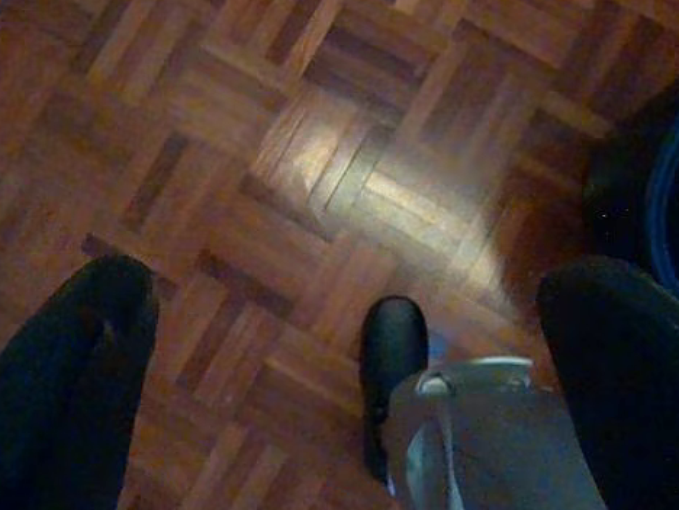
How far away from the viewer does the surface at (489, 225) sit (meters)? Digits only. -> 0.646
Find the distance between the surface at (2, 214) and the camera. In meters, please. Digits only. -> 0.635
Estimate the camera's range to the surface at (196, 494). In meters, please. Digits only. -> 0.625
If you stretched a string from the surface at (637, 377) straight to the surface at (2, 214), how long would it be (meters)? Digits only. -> 0.698
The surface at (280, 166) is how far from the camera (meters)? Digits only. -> 0.645
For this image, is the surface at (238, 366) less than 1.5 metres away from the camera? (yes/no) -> Yes
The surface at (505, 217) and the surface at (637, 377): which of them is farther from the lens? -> surface at (505, 217)
